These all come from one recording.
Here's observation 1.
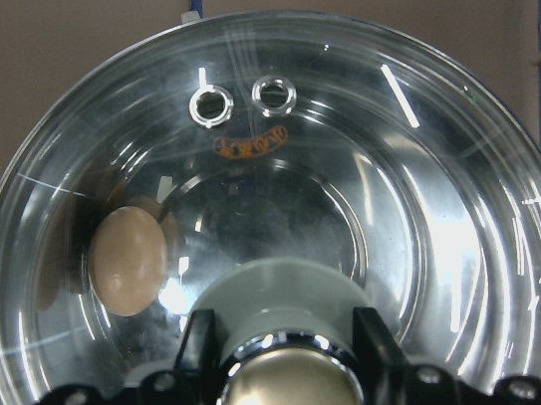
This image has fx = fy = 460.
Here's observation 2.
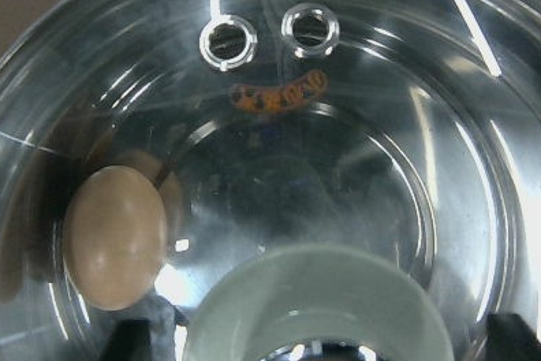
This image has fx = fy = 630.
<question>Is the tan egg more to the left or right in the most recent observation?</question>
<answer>left</answer>
